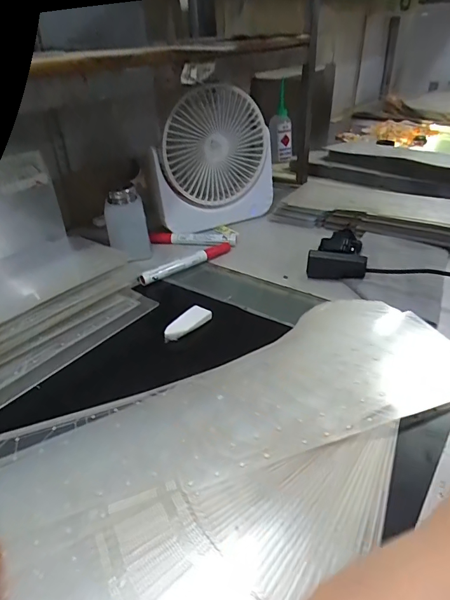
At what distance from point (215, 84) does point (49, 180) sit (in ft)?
0.84

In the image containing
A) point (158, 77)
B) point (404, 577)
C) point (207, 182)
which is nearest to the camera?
point (404, 577)

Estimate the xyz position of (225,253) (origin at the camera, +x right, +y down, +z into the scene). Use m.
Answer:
(0.001, -0.067, 0.577)

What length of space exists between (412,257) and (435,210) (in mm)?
109

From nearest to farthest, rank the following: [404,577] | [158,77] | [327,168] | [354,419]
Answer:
1. [404,577]
2. [354,419]
3. [158,77]
4. [327,168]

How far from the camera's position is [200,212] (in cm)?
63.4

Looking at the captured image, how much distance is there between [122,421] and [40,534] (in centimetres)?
9.4

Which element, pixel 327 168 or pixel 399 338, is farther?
pixel 327 168

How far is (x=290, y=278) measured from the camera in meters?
0.52

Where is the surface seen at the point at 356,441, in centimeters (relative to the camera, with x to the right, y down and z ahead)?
(9.6, 10.4, 29.6)

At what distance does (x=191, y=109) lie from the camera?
21.50 inches

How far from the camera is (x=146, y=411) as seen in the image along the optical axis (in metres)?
0.33

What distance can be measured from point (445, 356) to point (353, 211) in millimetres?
313

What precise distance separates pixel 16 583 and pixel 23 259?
35.0cm

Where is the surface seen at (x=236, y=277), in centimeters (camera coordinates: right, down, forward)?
(1.5, -2.9, 52.6)

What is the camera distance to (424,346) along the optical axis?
389 mm

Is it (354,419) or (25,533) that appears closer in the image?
(25,533)

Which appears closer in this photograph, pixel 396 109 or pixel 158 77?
pixel 158 77

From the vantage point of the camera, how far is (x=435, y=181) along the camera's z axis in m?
0.69

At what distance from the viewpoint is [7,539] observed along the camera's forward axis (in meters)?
0.25

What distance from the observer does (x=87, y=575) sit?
230 millimetres

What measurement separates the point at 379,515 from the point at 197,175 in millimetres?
503

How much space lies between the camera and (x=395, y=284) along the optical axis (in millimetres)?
483
